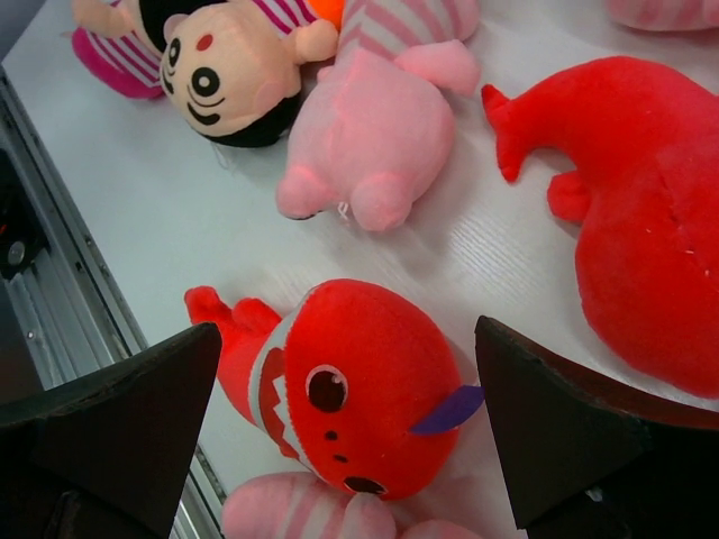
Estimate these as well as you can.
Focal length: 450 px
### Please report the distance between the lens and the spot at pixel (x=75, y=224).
20 in

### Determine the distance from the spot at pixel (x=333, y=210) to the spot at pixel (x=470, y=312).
5 in

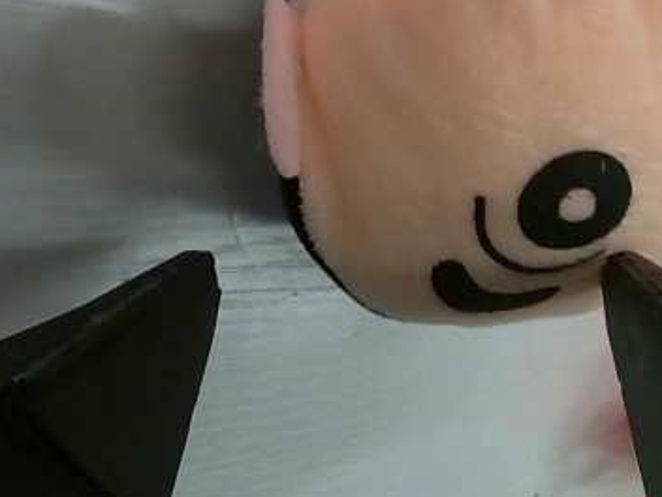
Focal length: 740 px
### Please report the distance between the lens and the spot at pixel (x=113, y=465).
4 in

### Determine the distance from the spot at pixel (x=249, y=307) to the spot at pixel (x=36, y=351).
4 in

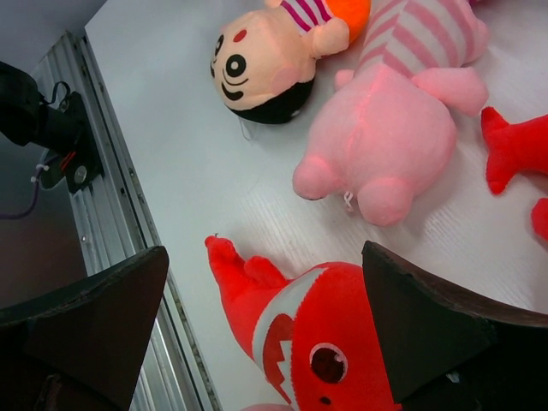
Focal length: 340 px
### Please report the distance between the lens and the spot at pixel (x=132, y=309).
4 in

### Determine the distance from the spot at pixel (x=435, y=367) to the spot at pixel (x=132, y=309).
4 in

